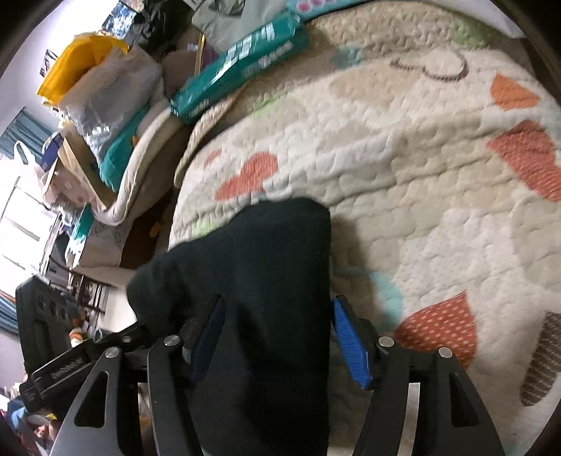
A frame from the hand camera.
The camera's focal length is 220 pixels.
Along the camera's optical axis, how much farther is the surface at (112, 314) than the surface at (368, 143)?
Around 1144 mm, I think.
